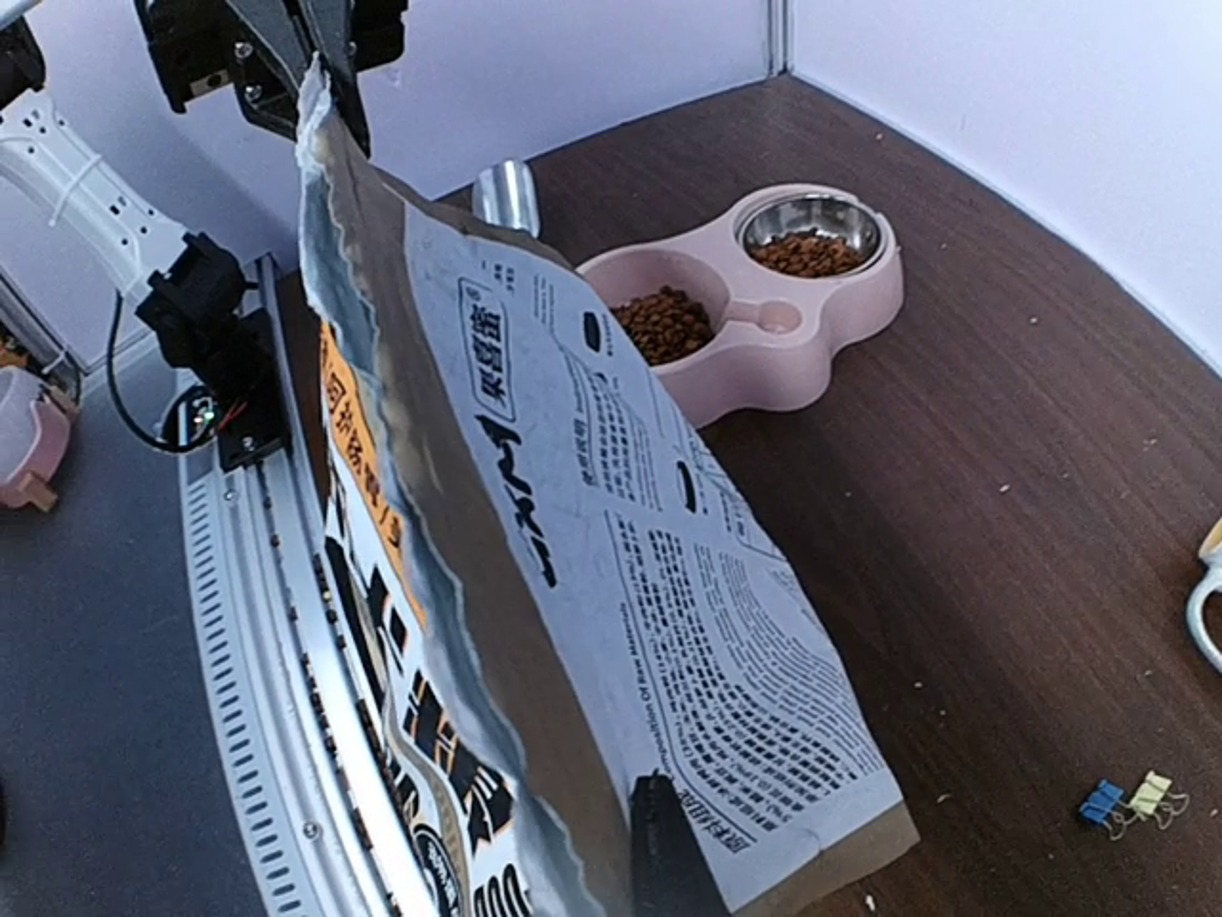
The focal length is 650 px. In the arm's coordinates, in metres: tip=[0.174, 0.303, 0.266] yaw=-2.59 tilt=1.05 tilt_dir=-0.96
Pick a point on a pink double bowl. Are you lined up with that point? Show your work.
Pink double bowl: at (783, 325)
Going straight down, the gripper lands at: (686, 846)
Error right in the picture ≈ 0.089 m
Error up in the picture ≈ 0.322 m
Picture right, in the arm's axes = (cos(yaw), sin(yaw)) = (cos(-2.59), sin(-2.59)) = (-0.852, -0.524)
Picture up, in the arm's axes = (-sin(yaw), cos(yaw)) = (0.524, -0.852)
Move = error right × picture right + error up × picture up = 0.089 × (-0.852, -0.524) + 0.322 × (0.524, -0.852) = (0.093, -0.321) m
Goal = tip + move = (0.174, 0.303) + (0.093, -0.321) = (0.267, -0.018) m
Length of the move = √(0.093² + (-0.321)²) = 0.334 m
Lined up (within 0.02 m)? 0.334 ≥ 0.02, so no
